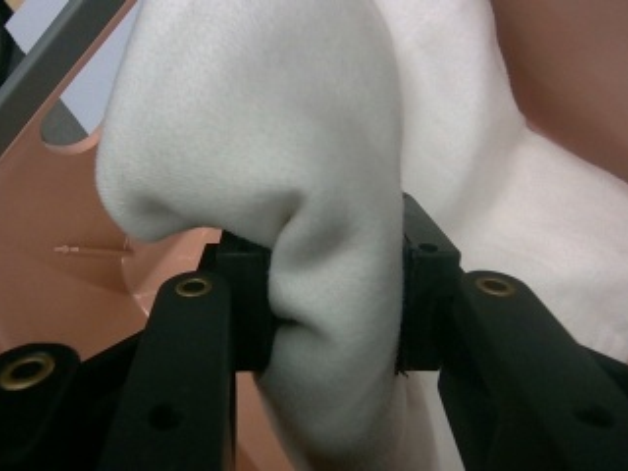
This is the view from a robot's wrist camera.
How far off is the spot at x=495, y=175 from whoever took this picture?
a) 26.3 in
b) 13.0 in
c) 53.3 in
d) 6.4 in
d
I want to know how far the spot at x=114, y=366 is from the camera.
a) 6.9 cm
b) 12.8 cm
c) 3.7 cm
a
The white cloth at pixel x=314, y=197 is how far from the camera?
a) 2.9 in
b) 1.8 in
a
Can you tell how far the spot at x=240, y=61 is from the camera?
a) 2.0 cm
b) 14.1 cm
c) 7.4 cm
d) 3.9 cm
c
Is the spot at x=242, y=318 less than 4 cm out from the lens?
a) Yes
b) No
b
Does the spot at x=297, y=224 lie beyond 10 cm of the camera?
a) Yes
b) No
b
